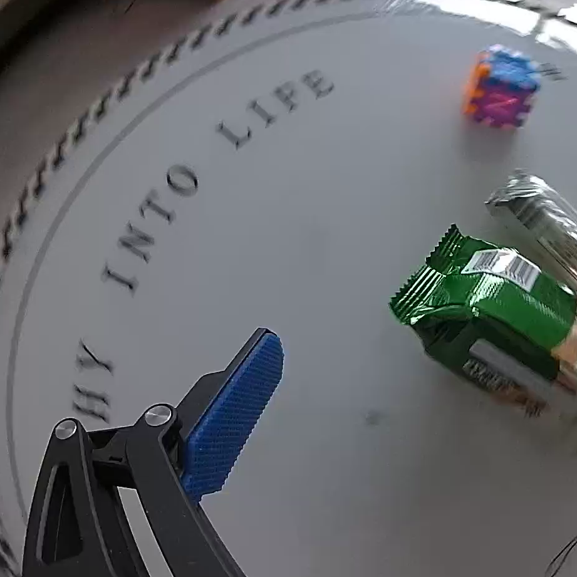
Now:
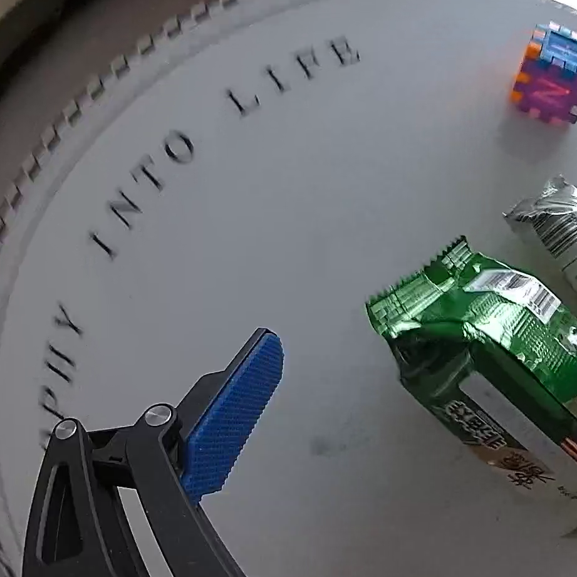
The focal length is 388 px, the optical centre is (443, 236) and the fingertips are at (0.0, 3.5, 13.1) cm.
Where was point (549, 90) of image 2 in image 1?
[500, 102]
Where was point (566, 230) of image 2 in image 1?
[535, 207]
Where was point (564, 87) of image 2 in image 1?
[511, 98]
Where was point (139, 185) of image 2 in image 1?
[147, 219]
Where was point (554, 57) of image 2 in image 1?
[501, 75]
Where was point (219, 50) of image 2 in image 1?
[199, 89]
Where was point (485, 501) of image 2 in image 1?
[506, 436]
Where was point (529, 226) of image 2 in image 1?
[505, 209]
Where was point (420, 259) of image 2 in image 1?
[419, 249]
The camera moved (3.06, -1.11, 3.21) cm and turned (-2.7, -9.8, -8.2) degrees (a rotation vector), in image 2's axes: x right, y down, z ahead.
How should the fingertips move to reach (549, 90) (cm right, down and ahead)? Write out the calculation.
Match in image 1: (500, 102)
Lens distortion: too large to triangulate
Depth by eye ≈ 18.2 cm
Right of the camera ≈ 5.4 cm
Down from the camera ≈ -7.4 cm
Offset = (right, down, depth) - fingertips = (5.4, -7.4, 18.2) - (0.0, 3.5, 13.1) = (5.4, -10.9, 5.1) cm
Between the fingers? no
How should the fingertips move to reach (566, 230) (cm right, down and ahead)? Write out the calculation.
Match in image 1: (535, 207)
Lens distortion: small
Corrected for the turn = (535, 207) rotated by (2.7, 9.8, 8.2) degrees = (614, 206)
Parallax in x = 614 - 566 = 48 px
Pixels from centre = 614 - 443 = 171 px
Depth = (focal length · move right - pixels from centre · move ahead) / parallax = (388 · 3.06 - 171 · 3.21) / 48 = (1187.28 - 548.91) / 48 = 638.37 / 48 = 13.3 cm
Right of the camera ≈ 4.4 cm
Down from the camera ≈ -0.2 cm
Offset = (right, down, depth) - fingertips = (4.4, -0.2, 13.3) - (0.0, 3.5, 13.1) = (4.4, -3.7, 0.2) cm
Between the fingers? no
